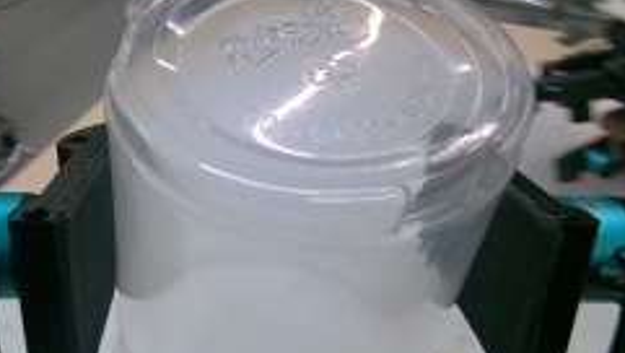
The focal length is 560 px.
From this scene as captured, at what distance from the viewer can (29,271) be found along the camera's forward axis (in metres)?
0.072

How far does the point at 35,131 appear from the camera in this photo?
60.24 inches

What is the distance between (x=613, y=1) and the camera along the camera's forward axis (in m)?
0.439

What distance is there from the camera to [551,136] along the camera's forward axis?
0.564 metres

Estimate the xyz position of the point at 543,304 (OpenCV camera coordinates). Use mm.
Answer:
(32, 18, 86)

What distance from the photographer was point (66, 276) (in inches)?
2.88

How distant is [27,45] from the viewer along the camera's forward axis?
6.176ft

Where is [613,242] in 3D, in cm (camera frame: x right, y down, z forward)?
(4.3, 0.9, 8.8)

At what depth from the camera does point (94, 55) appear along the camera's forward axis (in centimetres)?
182.8

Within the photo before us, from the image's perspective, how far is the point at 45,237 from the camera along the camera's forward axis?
0.232 ft

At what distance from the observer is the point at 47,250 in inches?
2.81

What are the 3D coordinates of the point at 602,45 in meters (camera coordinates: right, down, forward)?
(0.219, -0.101, 0.464)
